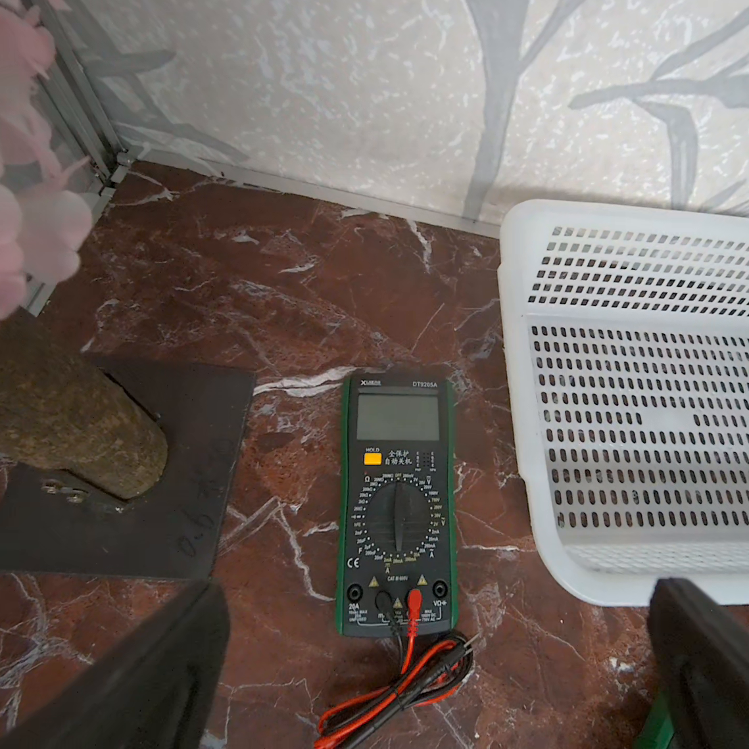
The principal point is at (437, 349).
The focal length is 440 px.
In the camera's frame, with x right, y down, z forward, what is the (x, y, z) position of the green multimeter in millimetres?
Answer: -26, 119, 297
